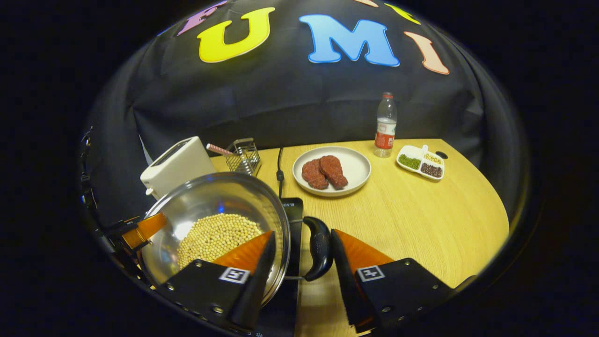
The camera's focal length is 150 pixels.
Q: Tell me how far into the scene the wooden table at column 420, row 220 sits, measured from the camera.
A: 22.2 centimeters
Q: What is the direct line distance between pixel column 348, row 76 and the divided dish at column 420, row 161?
A: 39.5 centimeters
Q: Depth-wise, pixel column 363, row 138 or pixel column 202, row 245: which comes first?
A: pixel column 202, row 245
